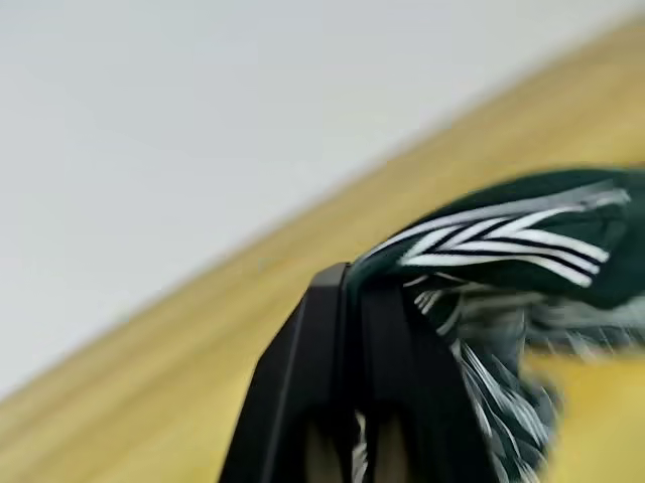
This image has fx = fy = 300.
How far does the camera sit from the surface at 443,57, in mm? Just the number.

502

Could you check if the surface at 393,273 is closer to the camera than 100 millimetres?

yep

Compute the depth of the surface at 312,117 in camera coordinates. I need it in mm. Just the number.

466

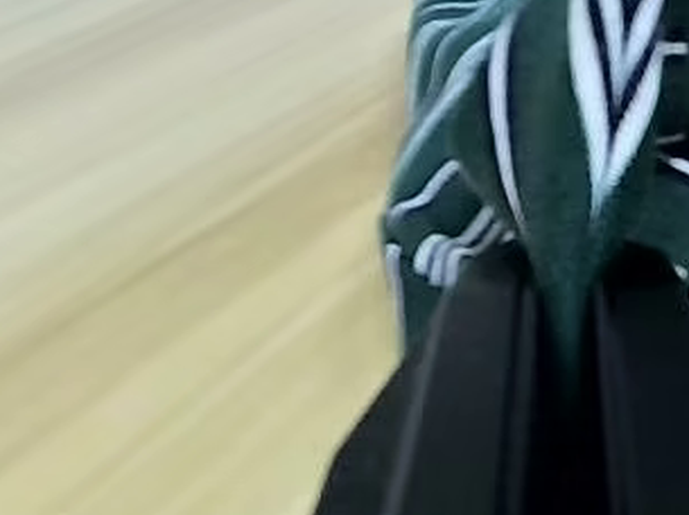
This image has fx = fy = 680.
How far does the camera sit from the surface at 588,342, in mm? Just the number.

69

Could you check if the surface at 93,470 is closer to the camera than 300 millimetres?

yep

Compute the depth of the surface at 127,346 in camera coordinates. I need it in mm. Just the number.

182

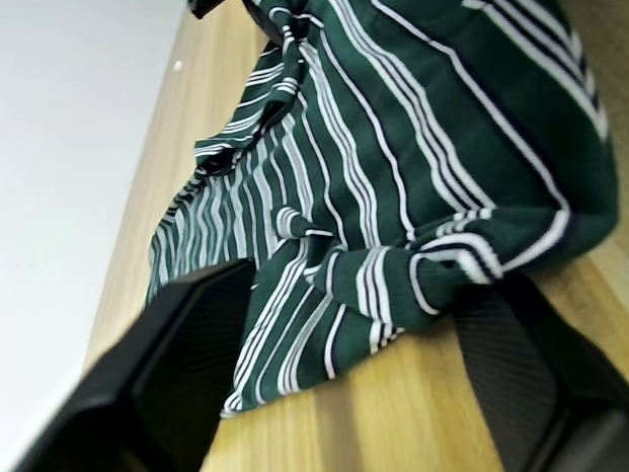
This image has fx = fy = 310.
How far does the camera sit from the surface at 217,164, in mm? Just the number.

308

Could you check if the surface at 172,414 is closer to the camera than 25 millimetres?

nope

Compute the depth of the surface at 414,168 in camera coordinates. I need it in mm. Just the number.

119

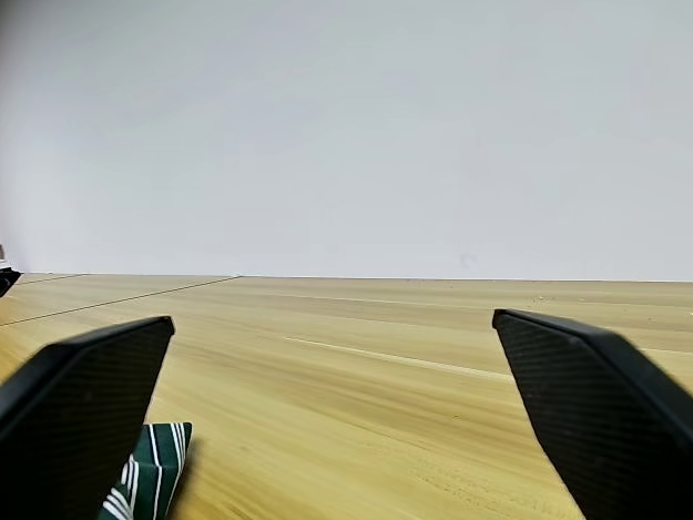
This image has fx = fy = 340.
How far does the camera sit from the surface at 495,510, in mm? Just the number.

169

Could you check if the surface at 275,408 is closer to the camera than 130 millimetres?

nope

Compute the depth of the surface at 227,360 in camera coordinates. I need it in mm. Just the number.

400

